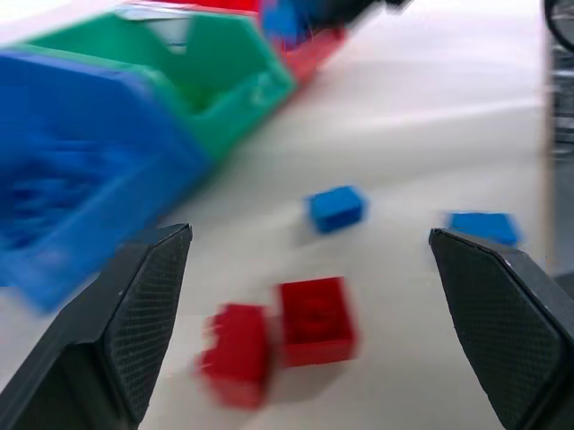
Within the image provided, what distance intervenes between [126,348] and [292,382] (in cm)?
10.9

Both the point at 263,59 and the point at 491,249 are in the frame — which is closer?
the point at 491,249

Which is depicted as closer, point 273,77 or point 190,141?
point 190,141

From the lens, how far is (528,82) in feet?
1.11

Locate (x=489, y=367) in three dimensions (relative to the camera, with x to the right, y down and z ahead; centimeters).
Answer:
(4.3, 3.2, 7.4)

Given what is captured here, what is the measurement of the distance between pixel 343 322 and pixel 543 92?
1.042 feet

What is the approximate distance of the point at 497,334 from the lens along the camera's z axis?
0.07 m

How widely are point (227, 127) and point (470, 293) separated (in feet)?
0.69

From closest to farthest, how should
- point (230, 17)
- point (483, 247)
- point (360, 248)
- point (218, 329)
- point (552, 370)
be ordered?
point (552, 370), point (483, 247), point (218, 329), point (360, 248), point (230, 17)

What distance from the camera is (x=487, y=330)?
0.07m

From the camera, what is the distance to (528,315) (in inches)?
2.48

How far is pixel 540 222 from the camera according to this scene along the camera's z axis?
21.1 centimetres

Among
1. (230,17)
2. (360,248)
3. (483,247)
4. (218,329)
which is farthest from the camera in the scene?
(230,17)

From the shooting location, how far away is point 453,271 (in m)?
0.09

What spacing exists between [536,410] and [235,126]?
23.7 centimetres

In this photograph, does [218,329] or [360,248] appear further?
[360,248]

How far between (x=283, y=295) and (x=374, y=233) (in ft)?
0.26

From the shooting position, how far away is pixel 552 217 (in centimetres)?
21.4

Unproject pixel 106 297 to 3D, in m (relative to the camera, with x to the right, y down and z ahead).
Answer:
(-0.032, 0.015, 0.063)

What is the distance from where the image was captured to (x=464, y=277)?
0.277 ft

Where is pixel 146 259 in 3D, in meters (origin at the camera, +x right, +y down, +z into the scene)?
(-0.029, 0.009, 0.072)

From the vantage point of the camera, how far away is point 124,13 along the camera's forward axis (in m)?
0.32

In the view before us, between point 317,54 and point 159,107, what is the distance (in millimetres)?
195
